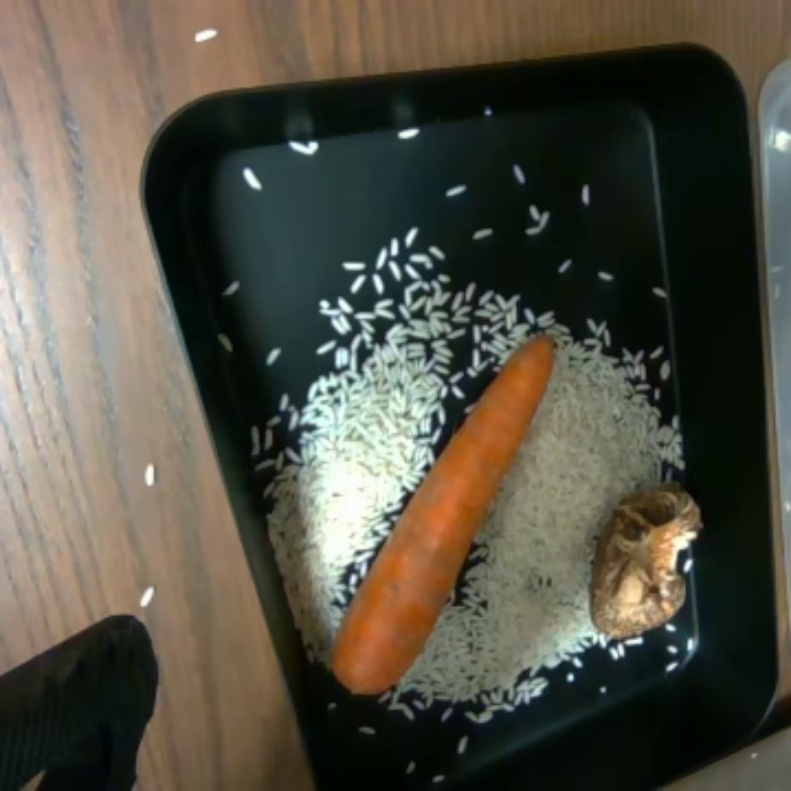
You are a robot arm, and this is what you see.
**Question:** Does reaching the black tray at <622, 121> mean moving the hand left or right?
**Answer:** right

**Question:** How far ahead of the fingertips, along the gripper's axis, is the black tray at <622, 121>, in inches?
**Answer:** approximately 8.1 inches

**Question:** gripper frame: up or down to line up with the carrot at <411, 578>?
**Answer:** down

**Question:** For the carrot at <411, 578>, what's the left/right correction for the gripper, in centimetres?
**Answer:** 2.6 centimetres to the left

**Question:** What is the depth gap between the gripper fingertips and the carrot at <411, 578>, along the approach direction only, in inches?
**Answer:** approximately 4.4 inches

